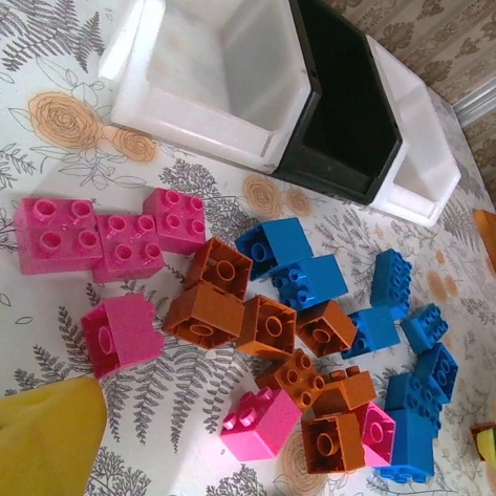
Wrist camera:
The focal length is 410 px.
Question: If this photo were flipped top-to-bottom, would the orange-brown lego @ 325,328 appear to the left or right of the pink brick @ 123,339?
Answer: Right.

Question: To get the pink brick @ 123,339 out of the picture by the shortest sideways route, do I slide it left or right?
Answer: Left.

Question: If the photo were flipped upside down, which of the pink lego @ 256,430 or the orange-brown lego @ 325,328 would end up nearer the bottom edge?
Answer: The orange-brown lego.

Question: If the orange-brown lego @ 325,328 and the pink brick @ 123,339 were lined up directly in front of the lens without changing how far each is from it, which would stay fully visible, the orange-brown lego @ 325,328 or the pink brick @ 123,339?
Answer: The pink brick.

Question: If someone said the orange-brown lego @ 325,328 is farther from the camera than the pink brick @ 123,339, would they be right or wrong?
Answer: Right.

